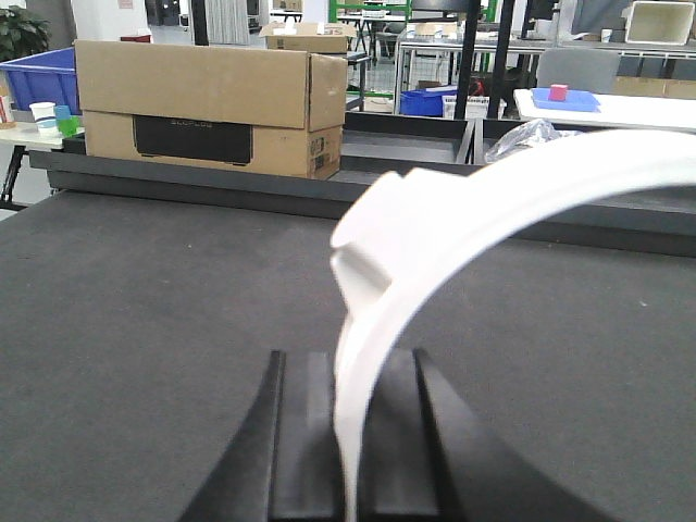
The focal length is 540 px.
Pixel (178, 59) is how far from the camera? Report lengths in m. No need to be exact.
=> 0.99m.
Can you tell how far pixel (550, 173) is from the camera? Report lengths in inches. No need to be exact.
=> 3in.
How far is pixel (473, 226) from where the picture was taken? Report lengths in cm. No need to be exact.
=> 8cm.
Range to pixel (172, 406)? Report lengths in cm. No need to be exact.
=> 58cm.
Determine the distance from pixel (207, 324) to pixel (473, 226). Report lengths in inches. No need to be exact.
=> 26in.
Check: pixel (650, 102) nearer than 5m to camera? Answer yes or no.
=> Yes.
